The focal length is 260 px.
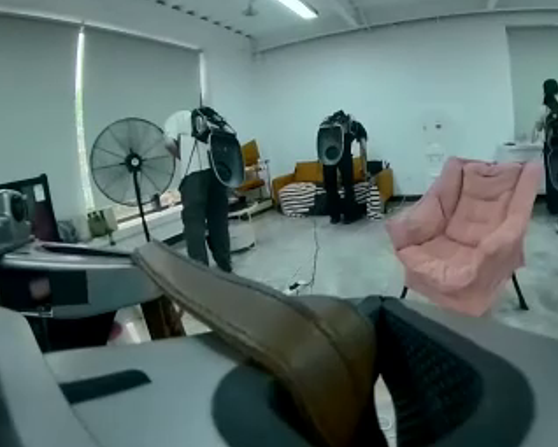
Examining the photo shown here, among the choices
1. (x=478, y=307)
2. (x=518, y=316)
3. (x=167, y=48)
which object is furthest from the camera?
(x=167, y=48)

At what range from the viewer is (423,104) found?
2.929m

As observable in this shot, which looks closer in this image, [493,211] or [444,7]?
[493,211]

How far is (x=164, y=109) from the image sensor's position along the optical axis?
11.206 ft

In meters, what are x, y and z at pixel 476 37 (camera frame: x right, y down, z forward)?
(2.425, -2.441, 2.225)

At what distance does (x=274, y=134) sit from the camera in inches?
170.44

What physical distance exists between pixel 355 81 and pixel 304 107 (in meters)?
0.916

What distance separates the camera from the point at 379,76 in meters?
3.143

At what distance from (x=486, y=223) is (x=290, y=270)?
158.1 cm

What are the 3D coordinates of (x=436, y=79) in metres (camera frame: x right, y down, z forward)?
(1.991, -1.917, 2.727)

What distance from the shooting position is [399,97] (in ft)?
10.130

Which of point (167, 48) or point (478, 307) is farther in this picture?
point (167, 48)

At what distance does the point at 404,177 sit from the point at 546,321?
283.7cm

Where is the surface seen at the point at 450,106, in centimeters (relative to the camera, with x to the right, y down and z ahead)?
(218.5, -154.0, 273.3)

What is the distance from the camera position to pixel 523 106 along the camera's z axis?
2.188 meters

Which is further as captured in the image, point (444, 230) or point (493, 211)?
point (444, 230)

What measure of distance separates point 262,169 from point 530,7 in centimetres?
455.6

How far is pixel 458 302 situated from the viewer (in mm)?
956

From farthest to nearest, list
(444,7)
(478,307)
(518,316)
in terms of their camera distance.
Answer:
(444,7), (518,316), (478,307)

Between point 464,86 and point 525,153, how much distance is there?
4.078 ft

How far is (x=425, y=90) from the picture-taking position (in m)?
2.854

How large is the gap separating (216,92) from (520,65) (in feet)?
14.348

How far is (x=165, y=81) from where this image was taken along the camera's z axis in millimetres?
3317
